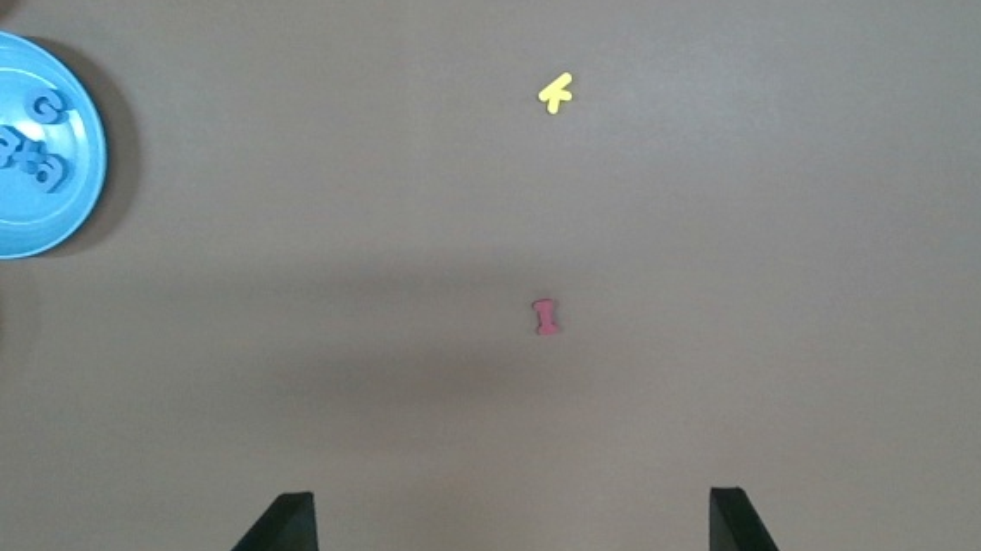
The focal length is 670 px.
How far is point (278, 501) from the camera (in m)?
0.14
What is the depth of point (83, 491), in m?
0.66
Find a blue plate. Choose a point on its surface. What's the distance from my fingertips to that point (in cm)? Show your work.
Where the fingertips would meet: at (512, 501), depth ≈ 16.4 cm
Blue plate: at (61, 213), depth ≈ 60.1 cm
Forward = object depth - fingertip depth = 60.1 - 16.4 = 43.7 cm
Right of the fingertips ≈ -44.0 cm
Down from the fingertips ≈ -10.1 cm
Distance = √(forward² + right² + down²) = √(43.7² + (-44.0)² + (-10.1)²) = 62.8 cm
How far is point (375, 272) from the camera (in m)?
0.62
